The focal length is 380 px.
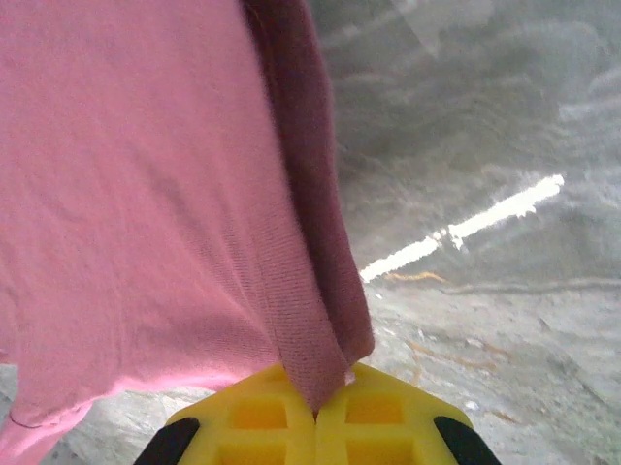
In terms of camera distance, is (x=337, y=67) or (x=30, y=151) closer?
(x=337, y=67)

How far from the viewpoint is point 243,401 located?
0.233 ft

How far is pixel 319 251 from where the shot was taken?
0.338ft

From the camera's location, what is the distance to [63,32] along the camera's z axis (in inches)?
5.27

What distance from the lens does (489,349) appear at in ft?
0.479

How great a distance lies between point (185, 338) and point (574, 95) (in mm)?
165

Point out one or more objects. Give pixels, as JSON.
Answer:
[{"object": "folded hem", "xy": [311, 281]}]

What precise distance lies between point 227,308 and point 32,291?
0.499ft

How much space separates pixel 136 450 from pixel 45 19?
0.515 metres

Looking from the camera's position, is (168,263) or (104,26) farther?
(168,263)

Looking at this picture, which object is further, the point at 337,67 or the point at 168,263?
the point at 168,263

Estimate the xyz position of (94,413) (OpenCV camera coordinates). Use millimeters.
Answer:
(-270, 224, 466)

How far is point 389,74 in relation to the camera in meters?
0.108

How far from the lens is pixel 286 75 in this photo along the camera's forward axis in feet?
0.350

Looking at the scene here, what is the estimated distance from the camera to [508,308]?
132mm

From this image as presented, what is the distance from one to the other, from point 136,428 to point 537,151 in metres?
0.479

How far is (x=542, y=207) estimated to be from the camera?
109 mm

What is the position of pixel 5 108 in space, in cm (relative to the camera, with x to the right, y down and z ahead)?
(-13.1, -5.4, 16.0)
